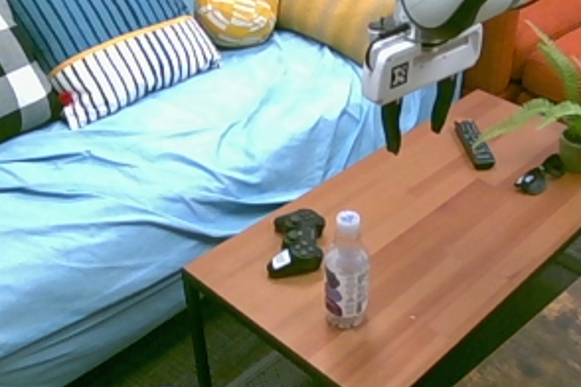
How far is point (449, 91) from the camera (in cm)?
111.0
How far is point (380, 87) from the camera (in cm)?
99.5
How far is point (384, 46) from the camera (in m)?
0.986
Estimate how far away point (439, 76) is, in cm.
106.6
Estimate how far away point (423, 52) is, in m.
1.025
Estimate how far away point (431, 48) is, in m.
1.013
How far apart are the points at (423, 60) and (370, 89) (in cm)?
8.7
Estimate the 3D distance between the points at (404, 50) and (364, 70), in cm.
5.6
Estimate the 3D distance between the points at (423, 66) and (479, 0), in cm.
22.4
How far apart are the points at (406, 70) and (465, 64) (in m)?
0.121
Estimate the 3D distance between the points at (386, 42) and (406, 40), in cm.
3.3
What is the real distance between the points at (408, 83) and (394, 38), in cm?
6.7
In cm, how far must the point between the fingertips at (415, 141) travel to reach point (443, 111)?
5.8
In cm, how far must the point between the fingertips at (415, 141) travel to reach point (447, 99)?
7.4
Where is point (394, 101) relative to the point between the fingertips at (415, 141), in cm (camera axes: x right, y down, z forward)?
-3.8, -4.8, -9.3
